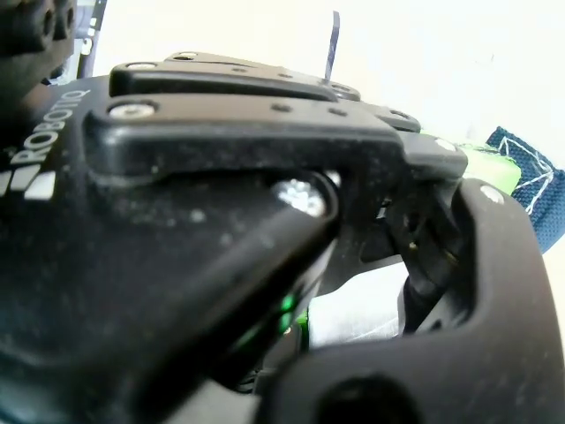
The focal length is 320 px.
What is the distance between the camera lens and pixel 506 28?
202 mm

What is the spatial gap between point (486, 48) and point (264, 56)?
0.244m

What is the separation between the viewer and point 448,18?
0.231m

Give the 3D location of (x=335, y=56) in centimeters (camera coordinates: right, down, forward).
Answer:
(6.1, -17.2, 30.1)

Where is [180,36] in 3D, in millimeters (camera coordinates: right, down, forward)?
(-140, -267, 398)

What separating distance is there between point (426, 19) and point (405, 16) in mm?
22

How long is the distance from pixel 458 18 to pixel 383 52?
8.6 cm

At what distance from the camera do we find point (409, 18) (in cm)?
25.0

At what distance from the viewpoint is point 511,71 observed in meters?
0.213

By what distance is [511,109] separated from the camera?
22.4 cm

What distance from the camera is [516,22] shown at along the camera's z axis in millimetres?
194

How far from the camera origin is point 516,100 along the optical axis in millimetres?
219

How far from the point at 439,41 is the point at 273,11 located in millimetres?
191

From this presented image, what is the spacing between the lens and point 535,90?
0.672 feet

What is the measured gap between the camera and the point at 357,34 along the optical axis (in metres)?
0.282

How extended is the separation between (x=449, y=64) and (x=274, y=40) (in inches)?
7.70

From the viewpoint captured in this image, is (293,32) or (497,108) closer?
(497,108)

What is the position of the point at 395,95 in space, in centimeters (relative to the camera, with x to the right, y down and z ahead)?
(11.4, -12.2, 28.3)

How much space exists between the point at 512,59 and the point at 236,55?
0.311m
